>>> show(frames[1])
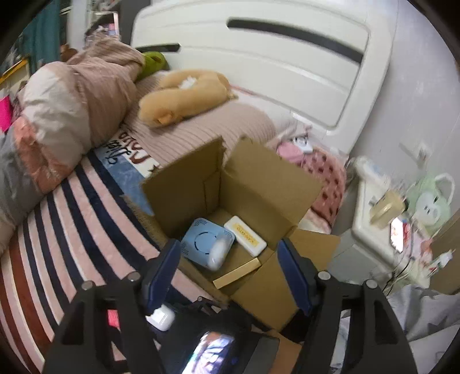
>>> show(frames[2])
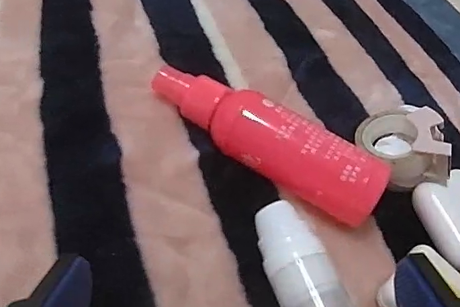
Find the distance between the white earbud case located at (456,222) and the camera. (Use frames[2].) The image puts the white earbud case located at (456,222) at a depth of 17.6 cm.
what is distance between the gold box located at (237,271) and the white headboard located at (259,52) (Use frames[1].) The gold box located at (237,271) and the white headboard located at (259,52) are 69.9 cm apart.
